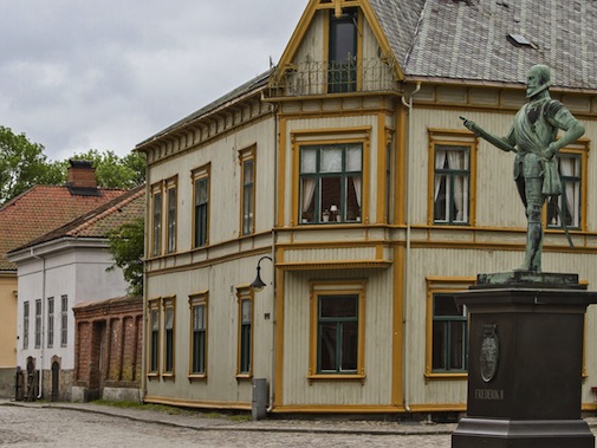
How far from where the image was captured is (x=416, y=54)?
34.6m

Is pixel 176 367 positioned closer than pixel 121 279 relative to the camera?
Yes

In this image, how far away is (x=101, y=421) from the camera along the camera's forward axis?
37346 mm

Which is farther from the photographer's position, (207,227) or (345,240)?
(207,227)

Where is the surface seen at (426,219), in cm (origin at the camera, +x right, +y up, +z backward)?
(259, 10, -3425)

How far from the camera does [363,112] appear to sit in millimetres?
34033

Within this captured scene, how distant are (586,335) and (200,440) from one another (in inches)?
381

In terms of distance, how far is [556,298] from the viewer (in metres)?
16.9

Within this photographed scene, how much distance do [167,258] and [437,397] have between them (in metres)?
11.8

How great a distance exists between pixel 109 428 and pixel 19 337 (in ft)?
88.7

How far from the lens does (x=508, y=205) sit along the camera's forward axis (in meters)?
35.2

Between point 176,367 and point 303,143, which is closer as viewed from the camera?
point 303,143

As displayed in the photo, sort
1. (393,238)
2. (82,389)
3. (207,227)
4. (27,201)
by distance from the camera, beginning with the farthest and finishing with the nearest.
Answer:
(27,201), (82,389), (207,227), (393,238)

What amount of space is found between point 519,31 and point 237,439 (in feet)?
40.0

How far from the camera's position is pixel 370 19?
112 feet

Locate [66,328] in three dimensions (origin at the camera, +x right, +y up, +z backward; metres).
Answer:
(-7.38, -3.31, -53.71)

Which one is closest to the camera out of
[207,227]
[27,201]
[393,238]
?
[393,238]

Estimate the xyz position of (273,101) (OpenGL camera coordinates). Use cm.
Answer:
(-51, 252, -3453)

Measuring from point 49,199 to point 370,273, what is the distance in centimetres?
3290

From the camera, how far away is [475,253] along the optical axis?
34756 millimetres

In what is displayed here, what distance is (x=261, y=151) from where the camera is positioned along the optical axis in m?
36.3

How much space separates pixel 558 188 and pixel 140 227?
108ft

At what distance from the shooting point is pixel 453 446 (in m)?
17.3
